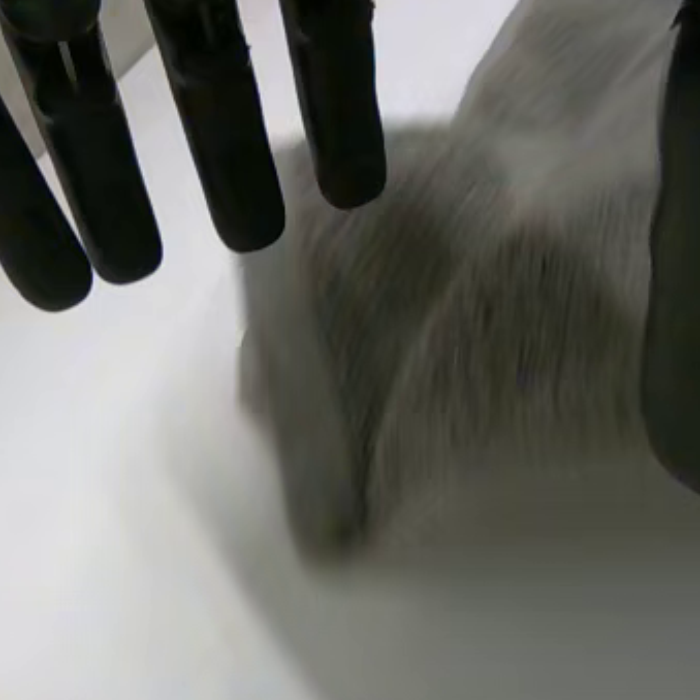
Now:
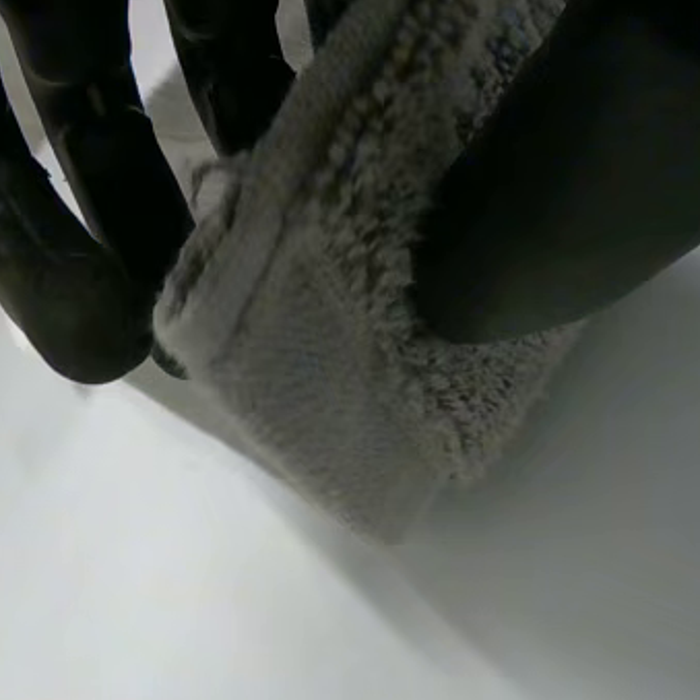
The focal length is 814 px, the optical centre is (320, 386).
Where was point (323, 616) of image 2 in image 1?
[211, 624]
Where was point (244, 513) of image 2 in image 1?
[166, 517]
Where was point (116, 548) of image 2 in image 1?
[43, 521]
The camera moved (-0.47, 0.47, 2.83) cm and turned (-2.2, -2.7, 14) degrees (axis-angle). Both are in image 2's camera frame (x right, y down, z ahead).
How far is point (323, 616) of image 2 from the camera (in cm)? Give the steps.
Same point in image 1: (211, 624)
Lens distortion: small
Without the rotation = (211, 624) rotated by (2.2, 2.7, -14) degrees = (306, 604)
Disparity in x = 306 - 323 = -17 px
Pixels from centre = 306 - 320 = -14 px
Depth = (focal length * move right - pixels from centre * move ahead) / disparity = (814 * (-0.47) - (-14) * 2.83) / (-17) = (-382.58 - (-39.62)) / (-17) = -342.96 / (-17) = 20.2 cm
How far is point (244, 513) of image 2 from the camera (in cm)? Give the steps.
Same point in image 1: (166, 517)
Lens distortion: small
Without the rotation = (166, 517) rotated by (2.2, 2.7, -14) degrees = (238, 513)
Disparity in x = 238 - 244 = -6 px, too small to triangulate
Depth by eye: about 25.2 cm
